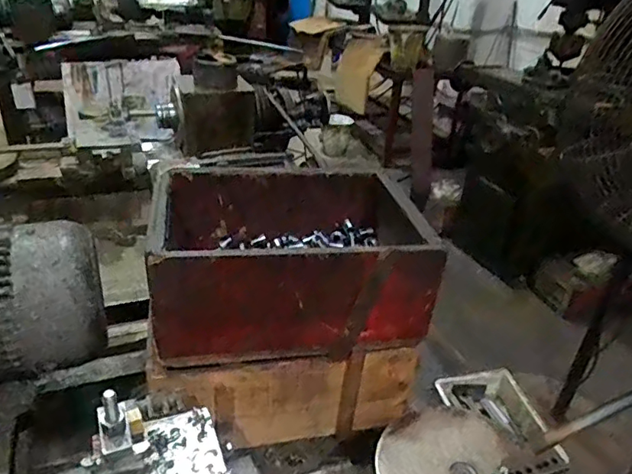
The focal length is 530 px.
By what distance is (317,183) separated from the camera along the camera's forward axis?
79.2 centimetres

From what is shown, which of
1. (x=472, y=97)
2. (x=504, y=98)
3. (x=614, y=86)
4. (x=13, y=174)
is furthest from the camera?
(x=472, y=97)

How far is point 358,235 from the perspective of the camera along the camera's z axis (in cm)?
84.7

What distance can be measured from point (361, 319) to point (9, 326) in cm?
41.1

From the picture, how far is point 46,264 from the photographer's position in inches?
24.57

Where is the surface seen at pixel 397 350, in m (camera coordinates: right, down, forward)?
(0.109, 0.151, 0.702)

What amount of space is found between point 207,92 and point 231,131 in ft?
0.35

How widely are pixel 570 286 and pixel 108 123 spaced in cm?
187.0

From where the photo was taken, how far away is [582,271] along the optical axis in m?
2.21

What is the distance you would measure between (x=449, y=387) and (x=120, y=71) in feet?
8.00

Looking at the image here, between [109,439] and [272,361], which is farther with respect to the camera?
[272,361]

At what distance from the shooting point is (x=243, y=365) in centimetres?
66.2

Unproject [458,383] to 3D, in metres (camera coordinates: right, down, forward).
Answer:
(0.228, 0.234, 0.845)

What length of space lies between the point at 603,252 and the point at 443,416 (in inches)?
71.55

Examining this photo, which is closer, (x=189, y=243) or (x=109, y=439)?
(x=109, y=439)

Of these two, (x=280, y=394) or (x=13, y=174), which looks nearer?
(x=280, y=394)

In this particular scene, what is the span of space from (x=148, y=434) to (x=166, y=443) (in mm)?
20

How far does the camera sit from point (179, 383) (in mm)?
640

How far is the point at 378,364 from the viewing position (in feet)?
2.32

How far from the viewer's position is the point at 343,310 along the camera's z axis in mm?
646

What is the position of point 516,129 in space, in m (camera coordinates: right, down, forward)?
(0.797, -0.425, 2.097)

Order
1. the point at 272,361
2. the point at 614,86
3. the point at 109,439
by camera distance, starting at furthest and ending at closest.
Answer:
the point at 614,86 → the point at 272,361 → the point at 109,439

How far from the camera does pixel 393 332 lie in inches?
27.06
